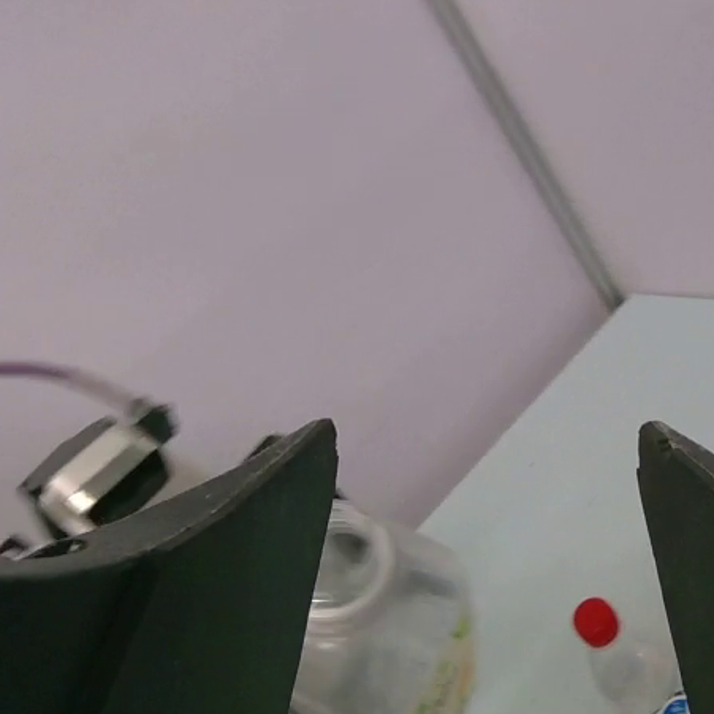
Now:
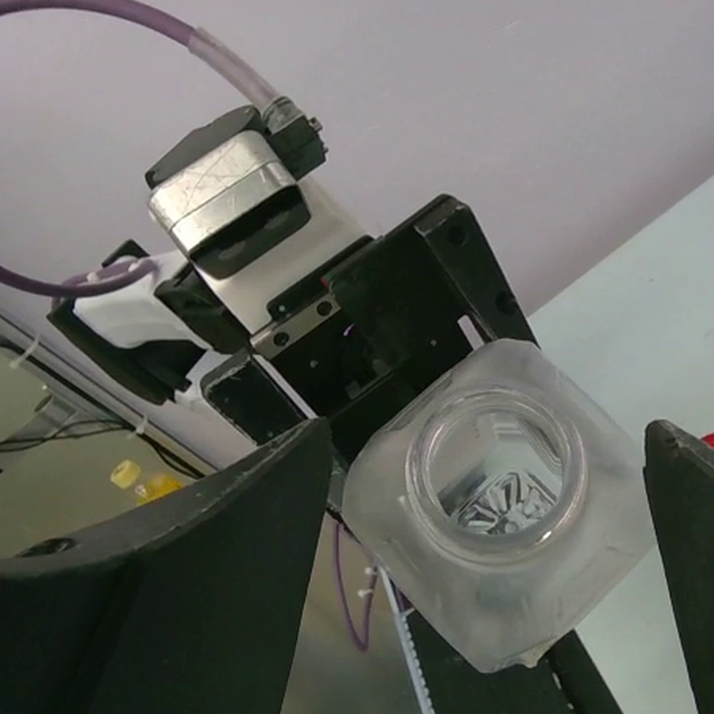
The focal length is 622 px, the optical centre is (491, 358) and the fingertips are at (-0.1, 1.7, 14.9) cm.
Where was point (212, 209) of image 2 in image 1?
[98, 481]
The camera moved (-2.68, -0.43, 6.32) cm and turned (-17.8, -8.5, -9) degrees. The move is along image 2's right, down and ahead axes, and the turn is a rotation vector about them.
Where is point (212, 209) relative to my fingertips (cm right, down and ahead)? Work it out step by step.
Same point in image 1: (98, 481)
Lens distortion: small, but there's too little parallax to triangulate reliably
Estimated depth ≈ 20.2 cm
Right of the camera = (x - centre x) × depth / focal length = (212 - 491) × 20.2 / 622 = -9.1 cm
Down from the camera = (y - centre y) × depth / focal length = (209 - 358) × 20.2 / 622 = -4.8 cm
Offset = (right, down, depth) - fingertips = (-9.1, -4.8, 20.2) - (-0.1, 1.7, 14.9) = (-9.0, -6.5, 5.3) cm
Between the fingers? no
